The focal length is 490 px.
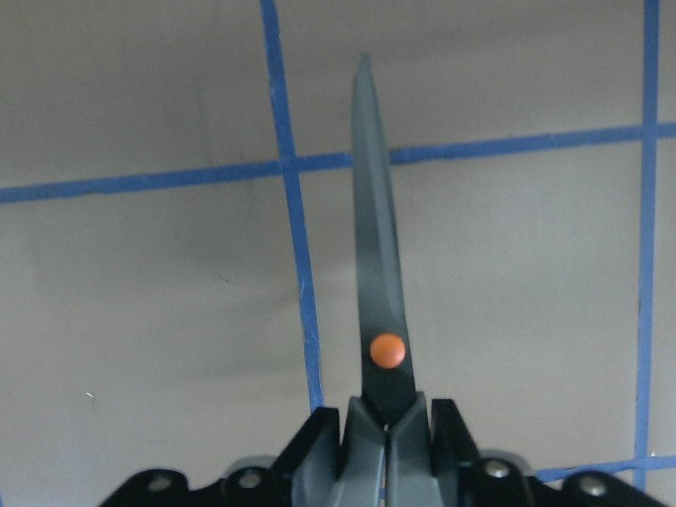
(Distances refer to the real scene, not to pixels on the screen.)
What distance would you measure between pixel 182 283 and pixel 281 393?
10.3 cm

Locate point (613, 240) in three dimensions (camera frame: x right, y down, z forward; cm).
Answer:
(18.4, -0.8, 33.2)

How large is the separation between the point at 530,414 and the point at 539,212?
5.76 inches

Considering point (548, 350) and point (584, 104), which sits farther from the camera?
point (548, 350)

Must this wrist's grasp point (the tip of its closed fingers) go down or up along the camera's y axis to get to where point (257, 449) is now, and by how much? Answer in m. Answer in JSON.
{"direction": "down", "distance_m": 0.083}

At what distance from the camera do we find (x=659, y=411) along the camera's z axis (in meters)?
0.357

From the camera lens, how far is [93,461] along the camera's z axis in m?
0.348

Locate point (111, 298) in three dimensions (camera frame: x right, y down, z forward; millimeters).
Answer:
(-155, 31, 327)

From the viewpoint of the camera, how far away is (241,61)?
0.303 metres

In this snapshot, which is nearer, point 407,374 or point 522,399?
point 407,374

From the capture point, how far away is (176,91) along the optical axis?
305 mm

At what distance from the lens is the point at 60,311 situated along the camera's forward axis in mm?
327

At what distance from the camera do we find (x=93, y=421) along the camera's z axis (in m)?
0.342

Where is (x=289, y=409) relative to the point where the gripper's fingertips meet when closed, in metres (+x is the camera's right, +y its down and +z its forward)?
(-0.049, 0.052, 0.185)

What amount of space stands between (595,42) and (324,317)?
24.9cm

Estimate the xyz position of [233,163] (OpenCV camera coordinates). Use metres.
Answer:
(-0.070, -0.058, 0.314)

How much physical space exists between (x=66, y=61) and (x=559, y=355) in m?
0.378

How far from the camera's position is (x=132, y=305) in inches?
12.92

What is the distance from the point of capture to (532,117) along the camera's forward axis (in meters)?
0.316

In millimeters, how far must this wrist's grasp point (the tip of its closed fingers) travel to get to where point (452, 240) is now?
191

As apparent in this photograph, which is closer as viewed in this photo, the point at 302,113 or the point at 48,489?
the point at 302,113

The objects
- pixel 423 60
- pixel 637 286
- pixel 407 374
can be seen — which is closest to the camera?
pixel 407 374

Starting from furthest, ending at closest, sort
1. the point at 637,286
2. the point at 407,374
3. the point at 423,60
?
the point at 637,286
the point at 423,60
the point at 407,374

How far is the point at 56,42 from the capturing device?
297 millimetres

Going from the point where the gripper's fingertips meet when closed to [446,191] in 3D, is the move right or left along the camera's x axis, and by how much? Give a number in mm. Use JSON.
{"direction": "right", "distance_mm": 57}

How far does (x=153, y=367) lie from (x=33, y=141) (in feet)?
0.543

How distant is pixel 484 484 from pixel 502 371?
0.836 feet
